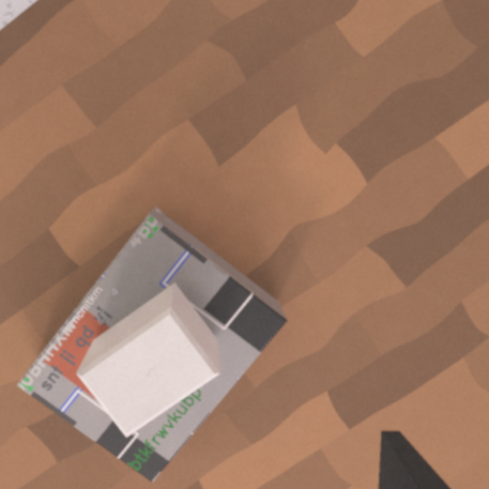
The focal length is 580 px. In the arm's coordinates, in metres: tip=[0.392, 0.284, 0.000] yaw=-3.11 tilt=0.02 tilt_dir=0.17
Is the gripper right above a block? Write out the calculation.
Block: at (150, 361)
Where the gripper would land: (153, 382)
Offset right in the picture ≈ -0.001 m
Offset up in the picture ≈ 0.007 m
Picture right, in the arm's axes = (cos(yaw), sin(yaw)) = (cos(-3.11), sin(-3.11)) = (-1.000, -0.032)
Picture up, in the arm's axes = (-sin(yaw), cos(yaw)) = (0.032, -1.000)
Move = offset right * picture right + offset up * picture up = -0.001 * (-1.000, -0.032) + 0.007 * (0.032, -1.000) = (0.001, -0.007) m
New position = tip + move = (0.392, 0.284) + (0.001, -0.007) = (0.393, 0.277) m
Distance to move = sqrt(0.001^2 + (-0.007)^2) = 0.007 m
Lined up (within 0.02 m)? 0.007 < 0.02, so yes
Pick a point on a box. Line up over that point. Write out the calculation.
Box: at (123, 294)
Where the gripper would land: (153, 382)
Offset right in the picture ≈ -0.013 m
Offset up in the picture ≈ 0.019 m
Picture right, in the arm's axes = (cos(yaw), sin(yaw)) = (cos(-3.11), sin(-3.11)) = (-1.000, -0.032)
Picture up, in the arm's axes = (-sin(yaw), cos(yaw)) = (0.032, -1.000)
Move = offset right * picture right + offset up * picture up = -0.013 * (-1.000, -0.032) + 0.019 * (0.032, -1.000) = (0.014, -0.019) m
New position = tip + move = (0.392, 0.284) + (0.014, -0.019) = (0.406, 0.265) m
Distance to move = sqrt(0.014^2 + (-0.019)^2) = 0.024 m
Already lined up (within 0.02 m)? 0.024 >= 0.02, so no
